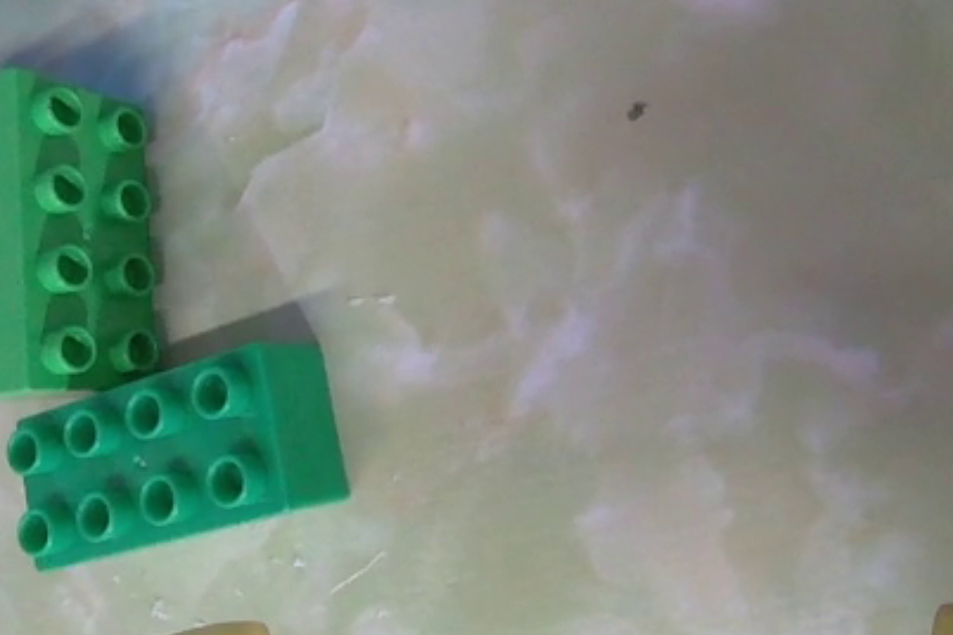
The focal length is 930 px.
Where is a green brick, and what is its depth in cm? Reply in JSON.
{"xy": [212, 444], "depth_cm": 17.0}
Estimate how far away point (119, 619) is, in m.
0.199
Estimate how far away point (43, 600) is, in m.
0.207
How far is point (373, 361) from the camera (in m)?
0.181
